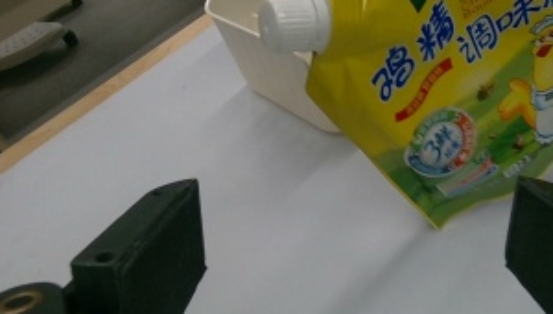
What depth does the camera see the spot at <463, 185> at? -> about 22.9 centimeters
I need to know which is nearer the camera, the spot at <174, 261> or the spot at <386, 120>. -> the spot at <174, 261>
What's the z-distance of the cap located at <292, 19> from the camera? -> about 14.0 centimeters
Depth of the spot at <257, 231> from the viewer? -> about 29.9 centimeters
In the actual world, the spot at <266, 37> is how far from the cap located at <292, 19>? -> about 1.2 centimeters
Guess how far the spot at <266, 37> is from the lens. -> about 14.7 centimeters
